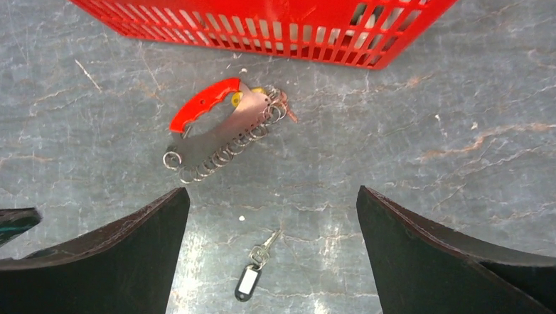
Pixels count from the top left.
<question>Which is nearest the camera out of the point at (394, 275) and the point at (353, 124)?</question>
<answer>the point at (394, 275)</answer>
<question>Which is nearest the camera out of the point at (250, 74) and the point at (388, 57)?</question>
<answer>the point at (388, 57)</answer>
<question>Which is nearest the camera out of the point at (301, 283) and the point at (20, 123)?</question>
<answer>the point at (301, 283)</answer>
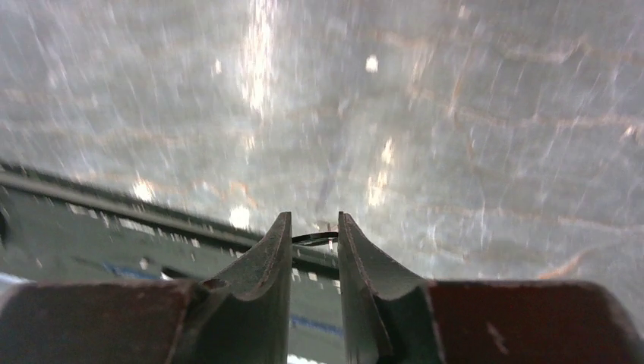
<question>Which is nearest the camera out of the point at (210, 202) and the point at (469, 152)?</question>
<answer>the point at (469, 152)</answer>
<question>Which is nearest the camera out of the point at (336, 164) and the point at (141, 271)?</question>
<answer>the point at (336, 164)</answer>
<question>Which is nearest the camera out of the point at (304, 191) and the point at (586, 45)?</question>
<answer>the point at (586, 45)</answer>
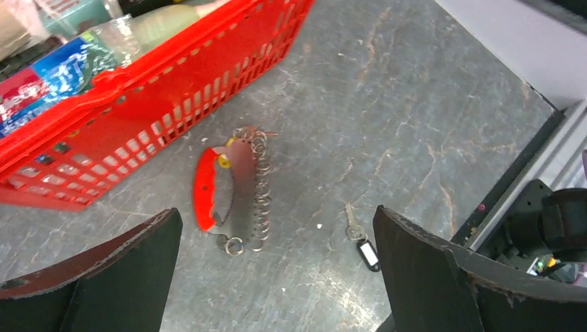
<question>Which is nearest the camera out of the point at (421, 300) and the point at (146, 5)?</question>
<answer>the point at (421, 300)</answer>
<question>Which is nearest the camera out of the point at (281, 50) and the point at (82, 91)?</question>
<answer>the point at (82, 91)</answer>
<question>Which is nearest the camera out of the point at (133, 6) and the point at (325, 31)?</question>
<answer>the point at (133, 6)</answer>
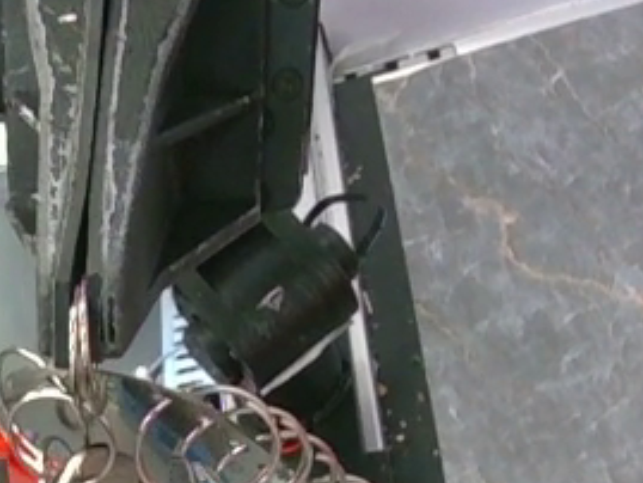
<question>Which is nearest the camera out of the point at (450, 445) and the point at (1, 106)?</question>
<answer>the point at (1, 106)</answer>
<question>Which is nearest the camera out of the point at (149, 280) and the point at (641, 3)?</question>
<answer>the point at (149, 280)</answer>
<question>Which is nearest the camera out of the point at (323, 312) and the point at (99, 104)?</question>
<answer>the point at (99, 104)</answer>
